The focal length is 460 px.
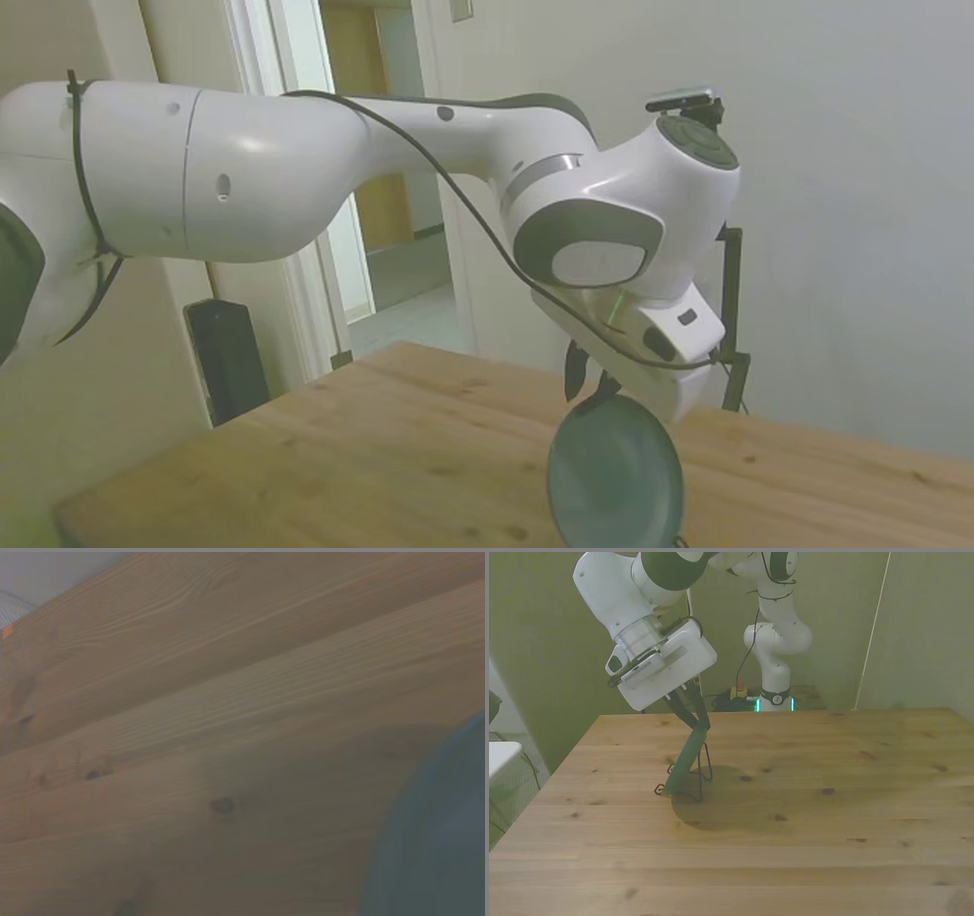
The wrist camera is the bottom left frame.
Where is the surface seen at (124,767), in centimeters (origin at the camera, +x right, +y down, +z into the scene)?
(-11.1, 3.0, 44.7)

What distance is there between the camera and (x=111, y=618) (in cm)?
49.1

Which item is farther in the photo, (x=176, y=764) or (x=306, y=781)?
(x=176, y=764)

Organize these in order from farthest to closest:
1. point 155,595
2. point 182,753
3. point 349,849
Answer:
point 155,595
point 182,753
point 349,849

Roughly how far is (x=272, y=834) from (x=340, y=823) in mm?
54

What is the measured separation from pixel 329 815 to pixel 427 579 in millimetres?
178

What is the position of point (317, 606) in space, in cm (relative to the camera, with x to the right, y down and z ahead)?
(6.0, -10.2, 36.5)

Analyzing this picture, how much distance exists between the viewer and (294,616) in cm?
37.5

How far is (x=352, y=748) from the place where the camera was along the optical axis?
33.3 cm

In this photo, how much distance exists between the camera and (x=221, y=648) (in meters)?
0.409

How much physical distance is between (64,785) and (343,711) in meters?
0.305

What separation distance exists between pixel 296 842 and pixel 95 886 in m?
0.212

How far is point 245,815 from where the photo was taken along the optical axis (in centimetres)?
36.9

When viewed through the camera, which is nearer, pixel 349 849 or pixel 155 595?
pixel 349 849

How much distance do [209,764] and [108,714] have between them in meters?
0.138

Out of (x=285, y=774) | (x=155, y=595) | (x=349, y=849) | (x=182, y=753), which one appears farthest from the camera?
(x=155, y=595)

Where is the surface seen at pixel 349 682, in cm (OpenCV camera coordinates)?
(7.9, -4.0, 34.2)

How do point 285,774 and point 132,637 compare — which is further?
point 132,637

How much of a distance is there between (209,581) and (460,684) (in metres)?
0.237

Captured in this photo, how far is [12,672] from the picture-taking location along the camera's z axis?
57.1 cm

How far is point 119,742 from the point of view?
0.456 metres

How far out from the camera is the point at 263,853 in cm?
35.6

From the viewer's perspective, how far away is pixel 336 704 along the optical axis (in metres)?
0.344
